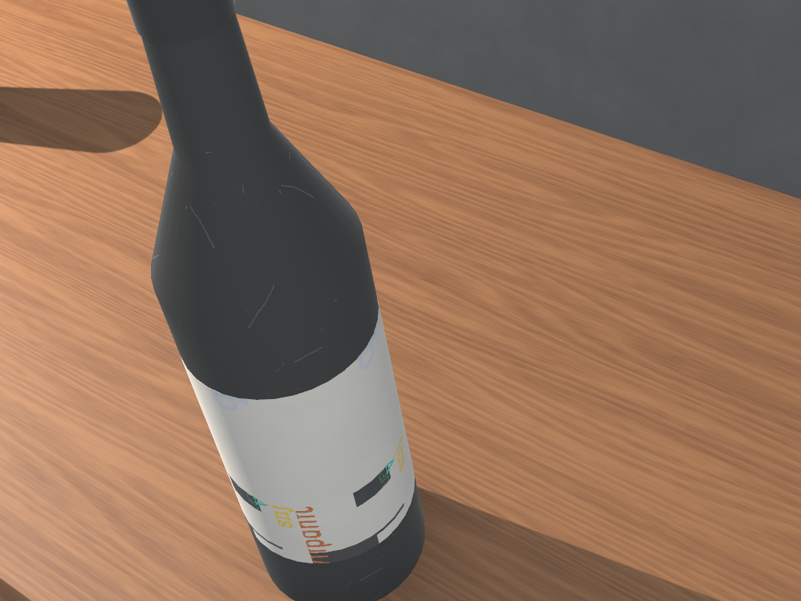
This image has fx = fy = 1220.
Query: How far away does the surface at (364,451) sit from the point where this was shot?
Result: 47 cm
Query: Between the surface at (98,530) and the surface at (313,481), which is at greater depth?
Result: The surface at (98,530)
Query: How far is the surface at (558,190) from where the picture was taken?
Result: 70 cm
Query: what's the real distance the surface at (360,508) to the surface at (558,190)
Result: 28 cm
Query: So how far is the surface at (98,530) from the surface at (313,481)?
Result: 17 cm
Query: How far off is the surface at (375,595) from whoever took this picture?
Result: 53 cm
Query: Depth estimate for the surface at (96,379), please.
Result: 65 cm
